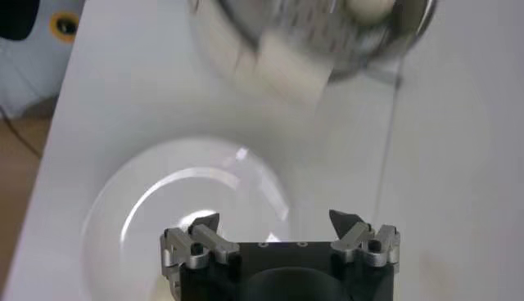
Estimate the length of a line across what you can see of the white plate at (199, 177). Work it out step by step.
Physical span ≈ 29.7 cm
Edges: (82, 257), (269, 169)
Span in pixels = √((269 − 82)² + (257 − 169)²) = 207 px
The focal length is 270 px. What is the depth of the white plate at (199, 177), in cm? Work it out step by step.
Depth = focal length × physical span ÷ span in pixels = 270 × 29.7 ÷ 207 = 38.7 cm
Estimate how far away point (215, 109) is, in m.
0.440
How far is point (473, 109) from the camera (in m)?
0.461
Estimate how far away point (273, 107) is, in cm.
47.8
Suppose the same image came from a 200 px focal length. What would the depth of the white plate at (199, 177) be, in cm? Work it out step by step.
Depth = focal length × physical span ÷ span in pixels = 200 × 29.7 ÷ 207 = 28.7 cm
